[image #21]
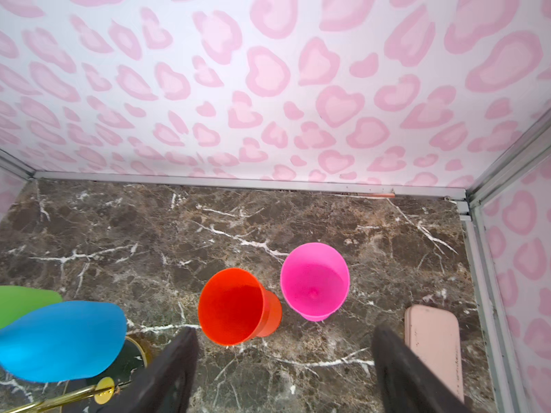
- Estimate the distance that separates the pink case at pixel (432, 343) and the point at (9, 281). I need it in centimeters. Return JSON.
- {"value_cm": 87.7}
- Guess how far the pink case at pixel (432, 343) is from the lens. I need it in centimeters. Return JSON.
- {"value_cm": 33.8}
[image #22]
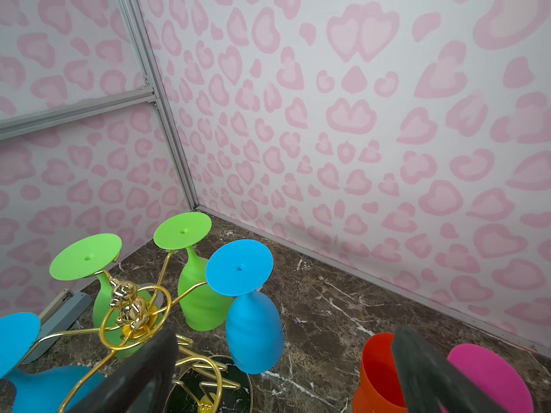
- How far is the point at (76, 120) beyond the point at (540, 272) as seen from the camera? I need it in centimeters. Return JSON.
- {"value_cm": 21.1}
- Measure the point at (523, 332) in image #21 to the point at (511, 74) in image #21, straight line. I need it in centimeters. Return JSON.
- {"value_cm": 37.9}
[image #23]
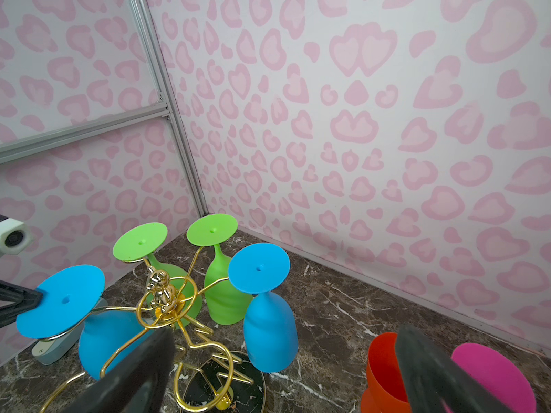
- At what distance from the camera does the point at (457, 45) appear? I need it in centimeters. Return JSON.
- {"value_cm": 34.4}
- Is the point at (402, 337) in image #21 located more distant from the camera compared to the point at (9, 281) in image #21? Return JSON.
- {"value": false}
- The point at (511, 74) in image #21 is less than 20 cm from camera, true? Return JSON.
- {"value": false}
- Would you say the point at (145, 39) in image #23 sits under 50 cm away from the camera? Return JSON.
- {"value": false}
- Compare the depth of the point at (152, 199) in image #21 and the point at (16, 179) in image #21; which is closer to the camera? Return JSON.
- {"value": "point at (152, 199) in image #21"}
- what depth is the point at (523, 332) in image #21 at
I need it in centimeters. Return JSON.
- {"value_cm": 36.6}
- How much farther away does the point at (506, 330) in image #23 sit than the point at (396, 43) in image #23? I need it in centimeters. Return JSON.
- {"value_cm": 10.1}
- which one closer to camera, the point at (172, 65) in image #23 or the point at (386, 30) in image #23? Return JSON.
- {"value": "point at (386, 30) in image #23"}
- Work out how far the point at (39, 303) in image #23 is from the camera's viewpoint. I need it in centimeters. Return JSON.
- {"value_cm": 24.7}
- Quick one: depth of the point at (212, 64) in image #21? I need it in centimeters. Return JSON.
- {"value_cm": 34.4}
